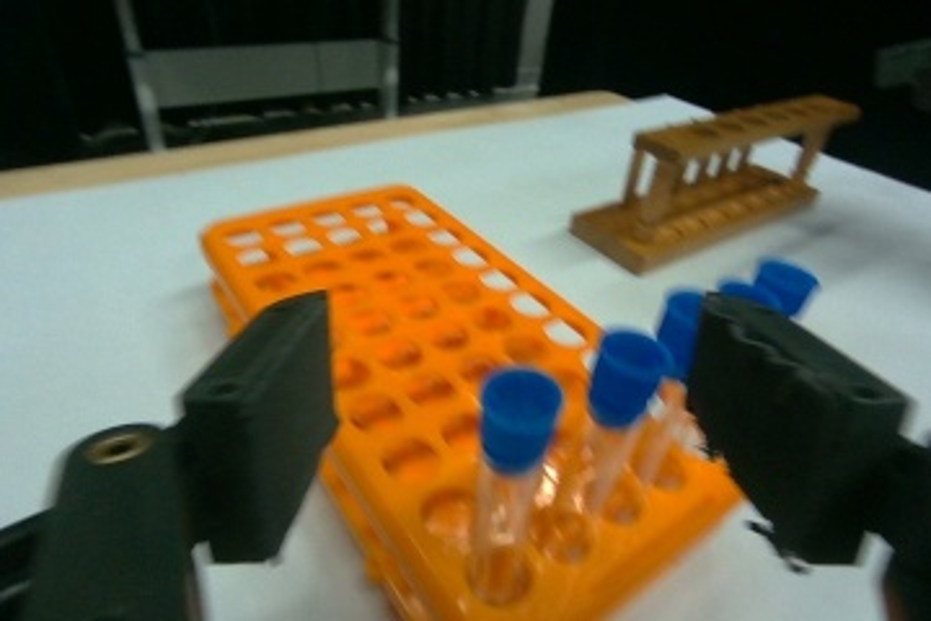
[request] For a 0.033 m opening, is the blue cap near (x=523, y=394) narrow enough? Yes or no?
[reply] yes
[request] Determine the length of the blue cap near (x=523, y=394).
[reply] The true length of the blue cap near (x=523, y=394), not its pixel size, is 0.019 m.
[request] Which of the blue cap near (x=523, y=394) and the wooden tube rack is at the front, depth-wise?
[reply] In the depth comparison of the blue cap near (x=523, y=394) and the wooden tube rack, the closer one is the blue cap.
